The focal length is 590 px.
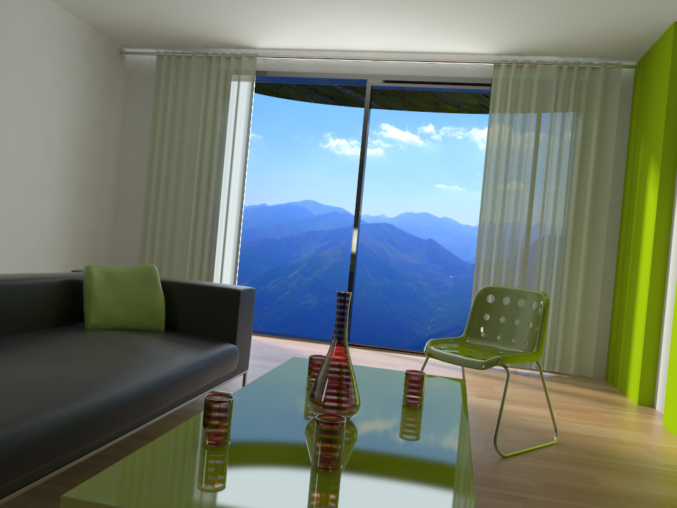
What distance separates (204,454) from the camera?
1442mm

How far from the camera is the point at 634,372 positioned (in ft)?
13.6

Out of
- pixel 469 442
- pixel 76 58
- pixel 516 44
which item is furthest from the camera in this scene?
pixel 76 58

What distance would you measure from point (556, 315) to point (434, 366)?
112 cm

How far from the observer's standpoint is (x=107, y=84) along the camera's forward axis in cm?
550

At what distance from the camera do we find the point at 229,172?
17.9ft

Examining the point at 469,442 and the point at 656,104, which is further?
the point at 656,104

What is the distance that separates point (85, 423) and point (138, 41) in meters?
4.60

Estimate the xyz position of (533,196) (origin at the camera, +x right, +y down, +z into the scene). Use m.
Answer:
(1.64, -0.48, 4.91)

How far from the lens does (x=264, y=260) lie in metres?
11.4

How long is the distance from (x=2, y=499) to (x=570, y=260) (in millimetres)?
4364

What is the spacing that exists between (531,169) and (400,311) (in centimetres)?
680

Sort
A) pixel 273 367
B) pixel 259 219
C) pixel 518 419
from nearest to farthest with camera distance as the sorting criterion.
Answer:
pixel 518 419 < pixel 273 367 < pixel 259 219

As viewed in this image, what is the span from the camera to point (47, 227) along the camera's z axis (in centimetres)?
488

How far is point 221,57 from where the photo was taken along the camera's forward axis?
5439 mm

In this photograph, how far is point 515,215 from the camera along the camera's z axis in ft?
16.2

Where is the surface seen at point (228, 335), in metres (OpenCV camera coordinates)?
(-0.58, 0.43, 3.09)

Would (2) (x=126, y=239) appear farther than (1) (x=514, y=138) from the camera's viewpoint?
Yes

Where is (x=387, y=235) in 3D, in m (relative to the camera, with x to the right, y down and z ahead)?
(0.95, -0.36, 11.47)

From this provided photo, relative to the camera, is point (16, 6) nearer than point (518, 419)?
No

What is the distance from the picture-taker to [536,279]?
487 cm

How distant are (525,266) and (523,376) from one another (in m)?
0.90

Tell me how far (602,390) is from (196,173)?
155 inches
